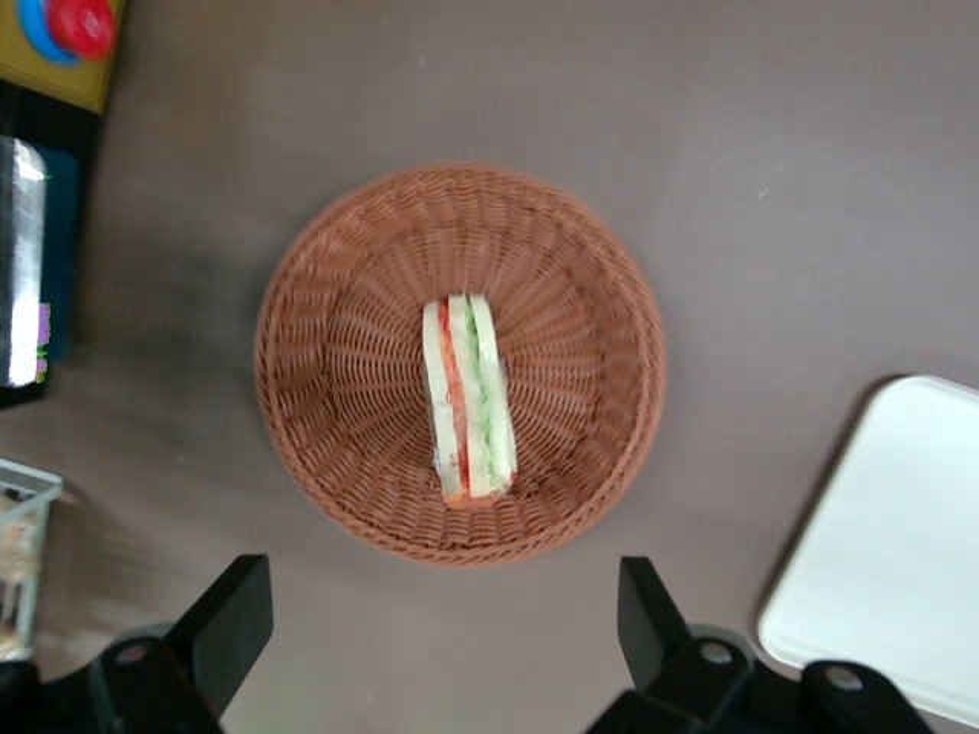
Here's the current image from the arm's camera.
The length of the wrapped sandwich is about 15 cm.
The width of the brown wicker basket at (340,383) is 29 cm.
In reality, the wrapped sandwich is 5 cm wide.
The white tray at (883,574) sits 49 cm from the camera.
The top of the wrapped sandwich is 12 cm above the table.
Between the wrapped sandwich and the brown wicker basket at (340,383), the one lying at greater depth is the brown wicker basket.
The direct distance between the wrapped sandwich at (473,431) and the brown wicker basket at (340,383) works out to 15 cm.
